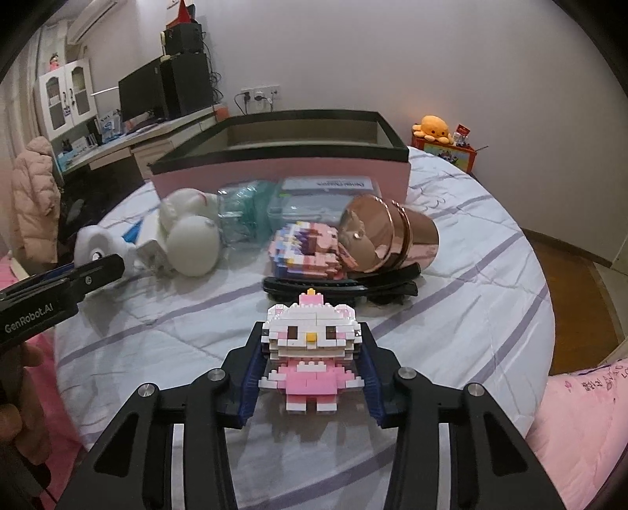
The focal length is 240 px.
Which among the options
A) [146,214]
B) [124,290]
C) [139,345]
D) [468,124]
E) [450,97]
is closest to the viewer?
[139,345]

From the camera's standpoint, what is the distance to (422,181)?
25.9cm

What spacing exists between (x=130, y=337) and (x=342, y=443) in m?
0.15

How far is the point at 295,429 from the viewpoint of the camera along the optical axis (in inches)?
3.69

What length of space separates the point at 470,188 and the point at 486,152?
50.02 inches

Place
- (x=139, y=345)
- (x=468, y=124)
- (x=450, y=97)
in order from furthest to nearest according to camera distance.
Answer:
(x=468, y=124), (x=450, y=97), (x=139, y=345)

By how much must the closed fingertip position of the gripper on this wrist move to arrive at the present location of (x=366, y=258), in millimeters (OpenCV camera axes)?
(31, -42, 3)

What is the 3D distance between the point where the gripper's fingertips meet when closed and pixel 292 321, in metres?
0.04

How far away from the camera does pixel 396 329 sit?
129mm

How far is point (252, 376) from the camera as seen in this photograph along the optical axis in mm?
78

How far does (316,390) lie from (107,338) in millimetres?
158

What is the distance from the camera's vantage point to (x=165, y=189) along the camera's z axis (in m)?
0.24

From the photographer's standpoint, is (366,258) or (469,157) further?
(469,157)

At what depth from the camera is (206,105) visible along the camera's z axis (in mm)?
1058

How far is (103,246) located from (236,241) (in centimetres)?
10.6

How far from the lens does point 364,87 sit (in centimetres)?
98.3

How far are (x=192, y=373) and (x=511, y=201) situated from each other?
1.82 metres

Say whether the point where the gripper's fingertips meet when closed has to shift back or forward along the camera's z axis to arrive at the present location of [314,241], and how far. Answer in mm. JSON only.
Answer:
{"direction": "forward", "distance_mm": 31}

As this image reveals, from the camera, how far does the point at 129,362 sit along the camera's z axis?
4.55 inches

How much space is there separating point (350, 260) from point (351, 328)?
2.32 inches

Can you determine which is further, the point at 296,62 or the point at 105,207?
the point at 105,207

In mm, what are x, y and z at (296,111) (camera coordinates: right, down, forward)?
(-22, -276, 359)

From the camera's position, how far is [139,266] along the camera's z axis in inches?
7.03

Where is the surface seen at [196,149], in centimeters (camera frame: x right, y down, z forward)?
(-16.7, -17.8, 30.0)

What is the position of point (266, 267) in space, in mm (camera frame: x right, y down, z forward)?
(-31, -1, 172)

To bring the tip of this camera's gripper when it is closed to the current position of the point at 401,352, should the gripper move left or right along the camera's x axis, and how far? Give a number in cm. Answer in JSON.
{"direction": "right", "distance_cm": 4.9}
